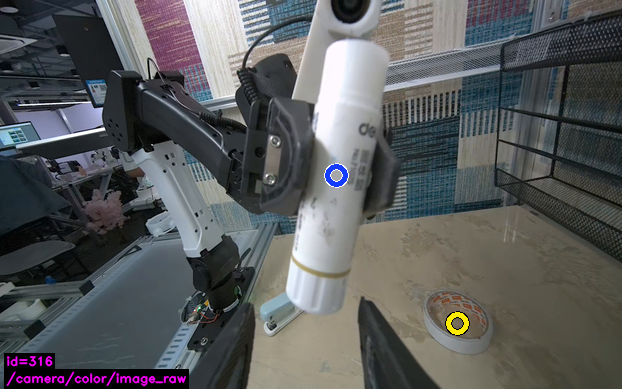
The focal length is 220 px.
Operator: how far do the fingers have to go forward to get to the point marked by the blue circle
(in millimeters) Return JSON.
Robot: {"value_mm": 7}
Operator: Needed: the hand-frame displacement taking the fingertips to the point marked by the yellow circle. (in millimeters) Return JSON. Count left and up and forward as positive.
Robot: {"left_mm": -245, "up_mm": -249, "forward_mm": 161}
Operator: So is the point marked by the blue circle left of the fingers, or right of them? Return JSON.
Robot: {"value": "right"}
